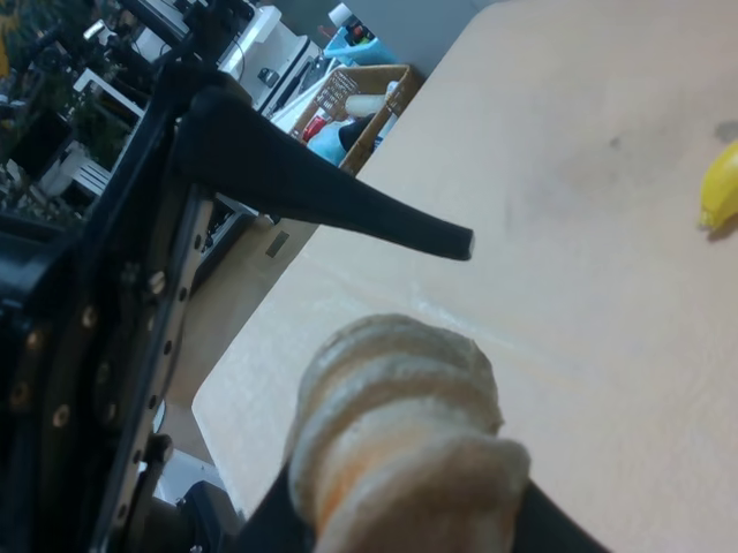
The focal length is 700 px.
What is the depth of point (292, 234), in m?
2.73
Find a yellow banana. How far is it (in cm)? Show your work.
Pixel: (721, 186)
Edges: (718, 157), (718, 229)
Size in pixels = 229 − 157 = 72 px
Real size ≈ 4.1 cm
Distance = focal length × real size / size in pixels = 700 × 4.1 / 72 = 39.9 cm
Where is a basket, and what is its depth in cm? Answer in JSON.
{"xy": [343, 96], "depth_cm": 146.6}
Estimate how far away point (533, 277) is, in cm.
49.4
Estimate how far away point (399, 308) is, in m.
0.58
